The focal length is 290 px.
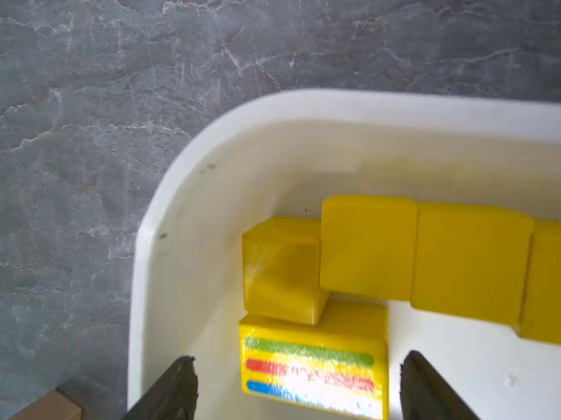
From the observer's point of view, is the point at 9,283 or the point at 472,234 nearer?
the point at 472,234

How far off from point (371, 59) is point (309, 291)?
90 millimetres

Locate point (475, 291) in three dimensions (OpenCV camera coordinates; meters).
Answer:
(0.059, 0.023, 0.084)

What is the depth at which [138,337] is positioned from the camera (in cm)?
9.4

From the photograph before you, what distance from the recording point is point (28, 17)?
0.19 meters

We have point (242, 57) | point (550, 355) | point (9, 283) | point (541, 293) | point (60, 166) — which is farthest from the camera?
point (9, 283)

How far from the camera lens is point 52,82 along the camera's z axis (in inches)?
7.29

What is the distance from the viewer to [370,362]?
9.7cm

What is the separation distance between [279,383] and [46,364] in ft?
0.68

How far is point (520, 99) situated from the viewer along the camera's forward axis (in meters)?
0.10

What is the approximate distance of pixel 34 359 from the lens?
0.23 metres

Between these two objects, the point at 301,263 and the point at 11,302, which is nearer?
the point at 301,263

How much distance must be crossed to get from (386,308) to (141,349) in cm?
9.4

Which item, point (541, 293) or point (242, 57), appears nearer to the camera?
point (541, 293)

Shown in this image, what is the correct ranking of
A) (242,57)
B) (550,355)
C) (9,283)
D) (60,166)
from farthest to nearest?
1. (9,283)
2. (60,166)
3. (242,57)
4. (550,355)

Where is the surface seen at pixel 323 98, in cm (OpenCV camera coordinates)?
(0.9, -2.2, 6.2)

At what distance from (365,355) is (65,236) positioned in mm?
200

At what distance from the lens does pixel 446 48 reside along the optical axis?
0.11 m

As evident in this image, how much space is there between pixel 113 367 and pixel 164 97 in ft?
0.54

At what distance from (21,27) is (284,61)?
179mm

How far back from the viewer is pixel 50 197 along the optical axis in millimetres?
197

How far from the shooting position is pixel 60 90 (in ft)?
0.60

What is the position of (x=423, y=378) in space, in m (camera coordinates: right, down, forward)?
(0.041, 0.045, 0.080)
